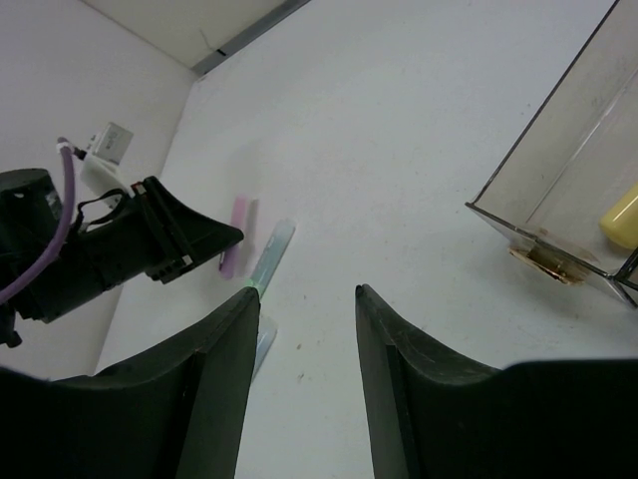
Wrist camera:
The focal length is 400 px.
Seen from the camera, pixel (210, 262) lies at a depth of 53.1 cm.
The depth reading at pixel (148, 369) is 7.3 cm.
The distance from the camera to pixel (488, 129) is 29.7 cm.
